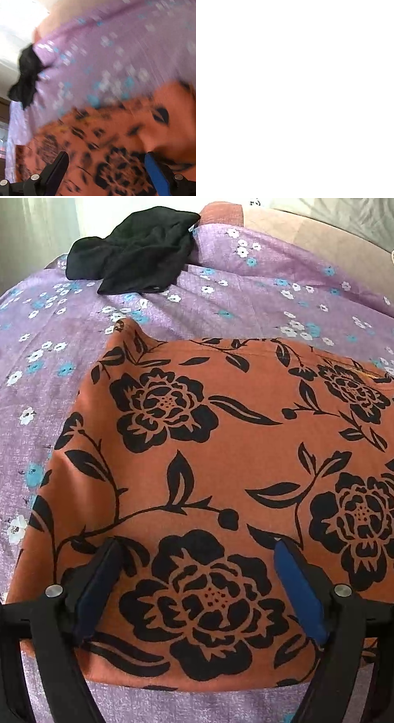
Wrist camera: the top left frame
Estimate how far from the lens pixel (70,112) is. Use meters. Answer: 0.24
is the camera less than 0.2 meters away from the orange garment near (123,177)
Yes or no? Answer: yes
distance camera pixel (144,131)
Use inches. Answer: 5
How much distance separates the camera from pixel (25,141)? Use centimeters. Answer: 38
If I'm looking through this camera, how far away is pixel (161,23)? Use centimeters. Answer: 23
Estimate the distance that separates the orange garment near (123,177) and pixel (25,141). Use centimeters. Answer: 42
